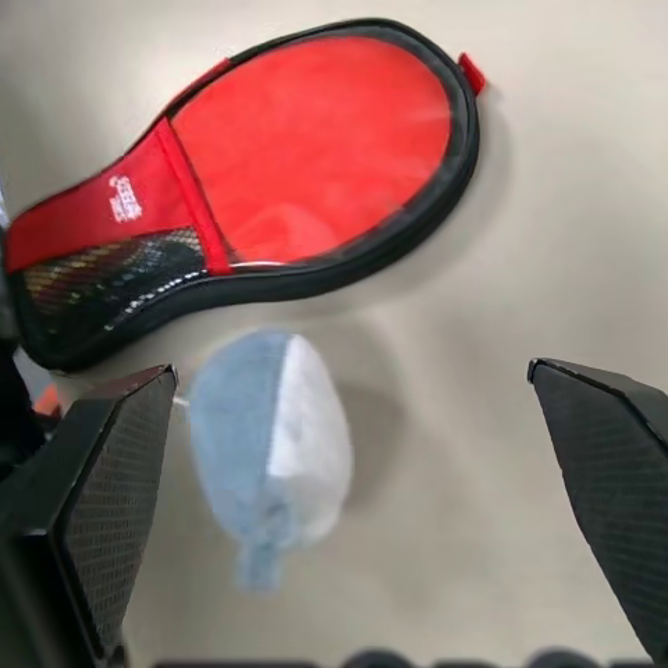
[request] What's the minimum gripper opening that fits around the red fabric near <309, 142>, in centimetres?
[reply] 13.5
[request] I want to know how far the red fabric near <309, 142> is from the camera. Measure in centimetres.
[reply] 28.9
